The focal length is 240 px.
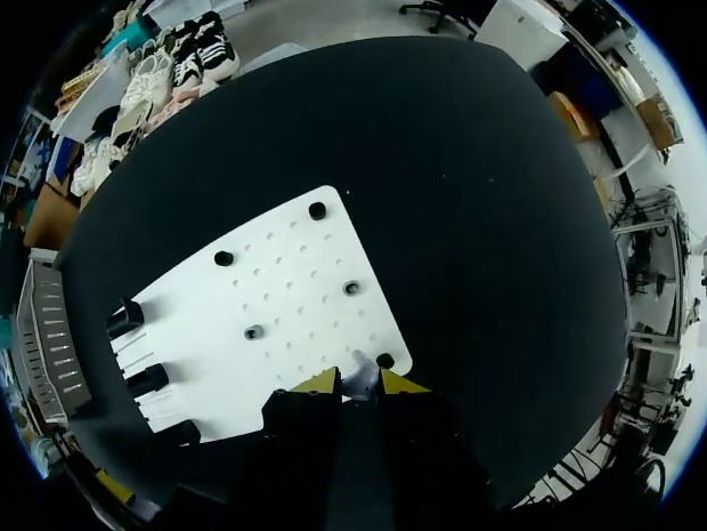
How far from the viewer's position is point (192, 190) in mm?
182

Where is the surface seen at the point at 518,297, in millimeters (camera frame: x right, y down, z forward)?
(157, 29, 189)

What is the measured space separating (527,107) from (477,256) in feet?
0.81

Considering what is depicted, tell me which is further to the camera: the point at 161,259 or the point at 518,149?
the point at 518,149

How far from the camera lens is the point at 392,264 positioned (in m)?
0.18

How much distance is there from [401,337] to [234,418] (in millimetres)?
164

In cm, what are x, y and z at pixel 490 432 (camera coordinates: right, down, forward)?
(14.7, 17.6, 18.0)

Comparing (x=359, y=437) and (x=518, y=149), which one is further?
(x=518, y=149)

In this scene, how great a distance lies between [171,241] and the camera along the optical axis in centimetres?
17.7

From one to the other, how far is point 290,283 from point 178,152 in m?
0.19

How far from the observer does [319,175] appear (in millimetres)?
187

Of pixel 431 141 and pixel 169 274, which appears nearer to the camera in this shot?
pixel 169 274

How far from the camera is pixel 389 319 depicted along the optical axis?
0.17m

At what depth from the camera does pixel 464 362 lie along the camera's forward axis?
0.18 m

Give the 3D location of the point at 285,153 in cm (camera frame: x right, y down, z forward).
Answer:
(-5.9, -9.7, 18.7)

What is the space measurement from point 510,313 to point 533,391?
0.11 m

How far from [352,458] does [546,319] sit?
24.2 cm

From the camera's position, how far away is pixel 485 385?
182mm

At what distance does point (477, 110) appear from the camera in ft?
0.66

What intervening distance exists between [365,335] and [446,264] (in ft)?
0.28

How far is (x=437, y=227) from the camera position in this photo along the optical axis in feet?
0.62
